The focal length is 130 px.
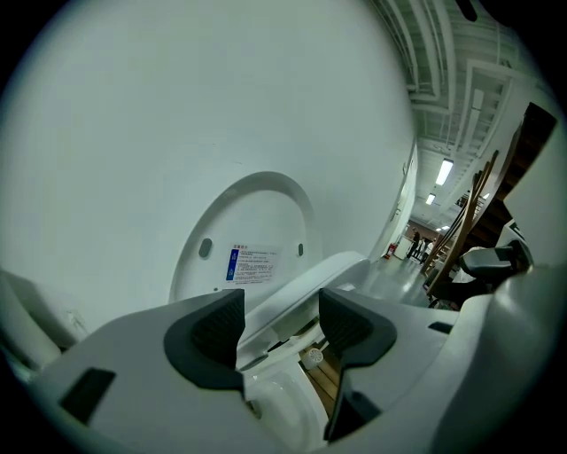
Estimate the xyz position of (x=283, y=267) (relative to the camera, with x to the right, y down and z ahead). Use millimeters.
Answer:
(3, 125, 402)

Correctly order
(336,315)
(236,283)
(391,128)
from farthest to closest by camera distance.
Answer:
1. (391,128)
2. (236,283)
3. (336,315)

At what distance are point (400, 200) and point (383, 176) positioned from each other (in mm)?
1393

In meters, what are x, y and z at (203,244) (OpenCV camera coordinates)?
(-0.159, 0.036, 0.250)

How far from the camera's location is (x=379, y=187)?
0.910m

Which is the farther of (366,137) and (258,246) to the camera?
(366,137)

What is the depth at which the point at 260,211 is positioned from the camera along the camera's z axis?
321 mm

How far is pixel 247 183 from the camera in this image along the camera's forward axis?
0.271m

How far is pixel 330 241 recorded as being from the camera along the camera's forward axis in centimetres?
71.7

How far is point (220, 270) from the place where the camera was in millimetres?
288

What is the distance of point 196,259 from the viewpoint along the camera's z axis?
0.248 meters

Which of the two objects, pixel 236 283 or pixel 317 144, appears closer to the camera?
pixel 236 283

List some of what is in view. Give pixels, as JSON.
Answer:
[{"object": "toilet seat", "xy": [300, 297]}]

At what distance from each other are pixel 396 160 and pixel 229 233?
155.7 centimetres

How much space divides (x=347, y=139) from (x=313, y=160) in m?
0.232

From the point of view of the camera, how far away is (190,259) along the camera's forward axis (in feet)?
0.778

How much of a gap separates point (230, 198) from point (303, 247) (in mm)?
266

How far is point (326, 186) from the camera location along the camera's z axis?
0.514 m
